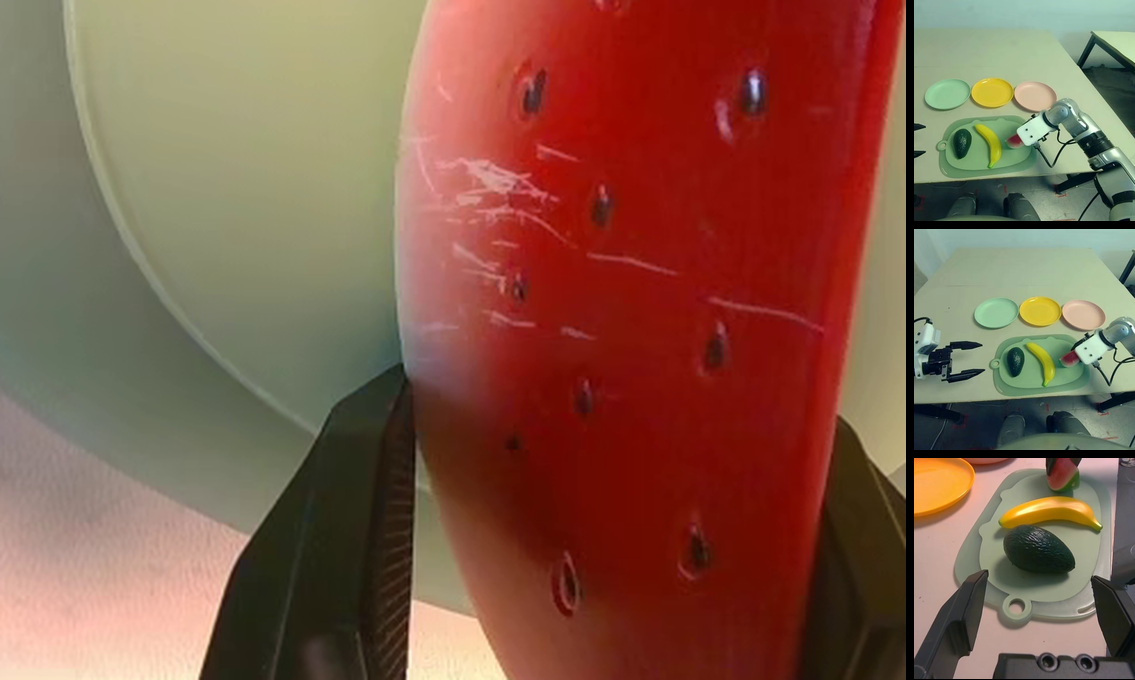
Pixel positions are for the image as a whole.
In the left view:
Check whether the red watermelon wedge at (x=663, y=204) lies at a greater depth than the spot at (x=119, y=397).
no
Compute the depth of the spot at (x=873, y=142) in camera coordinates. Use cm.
~7.0 centimetres
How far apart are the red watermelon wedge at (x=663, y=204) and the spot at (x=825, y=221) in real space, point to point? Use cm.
~1.7 centimetres
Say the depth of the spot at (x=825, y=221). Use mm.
~73 millimetres
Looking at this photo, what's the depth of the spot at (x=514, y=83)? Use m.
~0.097 metres
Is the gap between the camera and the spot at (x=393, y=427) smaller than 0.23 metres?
yes
